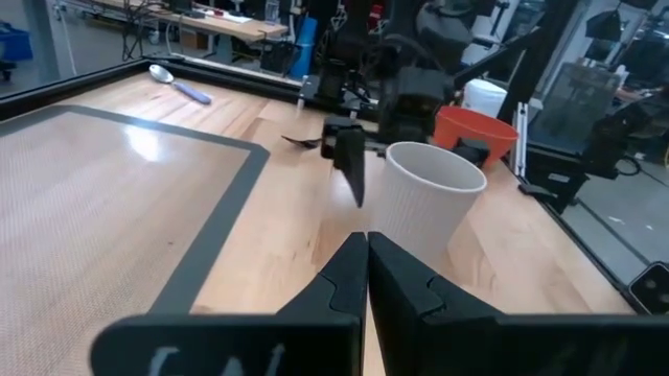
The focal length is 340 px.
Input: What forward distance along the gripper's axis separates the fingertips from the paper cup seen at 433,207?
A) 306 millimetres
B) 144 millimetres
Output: B)
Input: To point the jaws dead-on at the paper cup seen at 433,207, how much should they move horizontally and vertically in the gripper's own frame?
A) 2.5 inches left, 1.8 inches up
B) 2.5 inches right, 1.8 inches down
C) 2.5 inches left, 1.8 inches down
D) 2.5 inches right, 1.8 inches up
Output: B)
